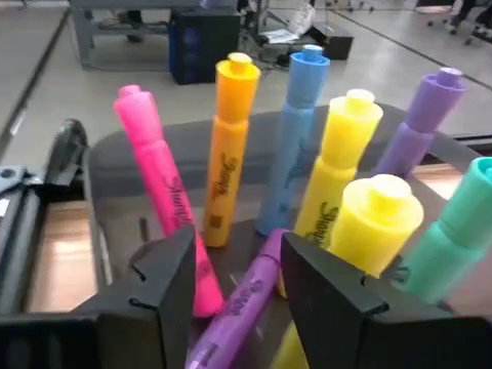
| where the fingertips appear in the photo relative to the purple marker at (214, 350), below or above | above |
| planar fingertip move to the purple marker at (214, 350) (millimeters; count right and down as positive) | [-8, 60] |
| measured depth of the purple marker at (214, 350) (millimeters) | 143 |
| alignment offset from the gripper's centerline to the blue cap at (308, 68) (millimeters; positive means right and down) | [35, -55] |
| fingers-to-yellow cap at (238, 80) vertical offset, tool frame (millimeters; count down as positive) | -50 |
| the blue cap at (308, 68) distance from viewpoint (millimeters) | 154 |
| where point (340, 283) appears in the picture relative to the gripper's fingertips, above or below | below |
